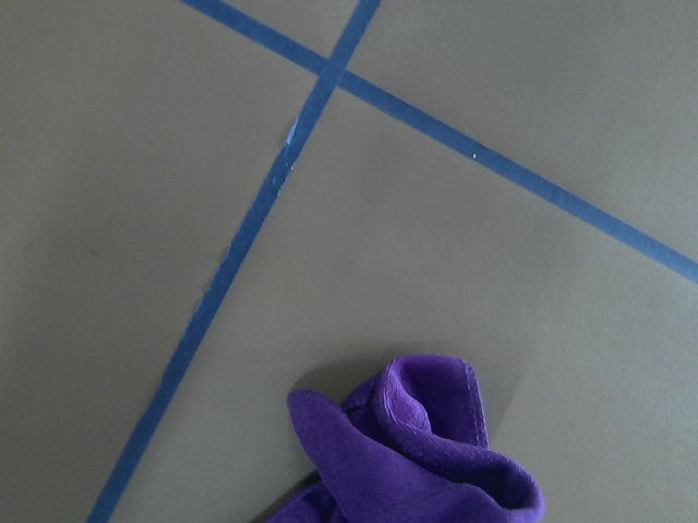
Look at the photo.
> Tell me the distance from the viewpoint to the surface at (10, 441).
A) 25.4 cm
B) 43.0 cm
A
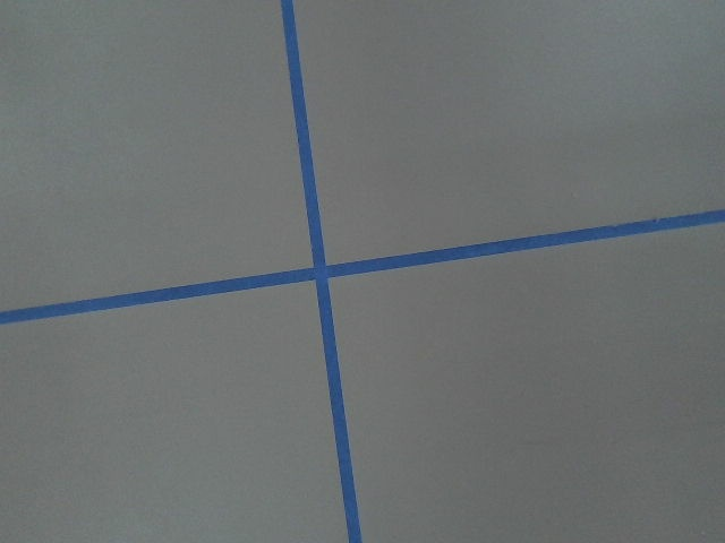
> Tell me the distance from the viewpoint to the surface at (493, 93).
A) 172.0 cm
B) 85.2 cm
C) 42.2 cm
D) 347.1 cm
C
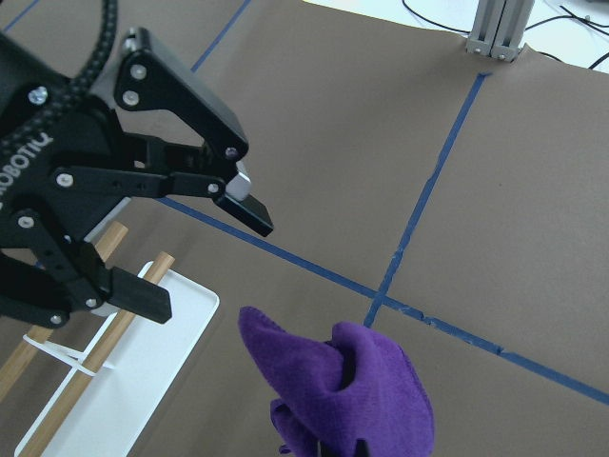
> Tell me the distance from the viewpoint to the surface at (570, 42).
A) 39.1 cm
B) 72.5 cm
B
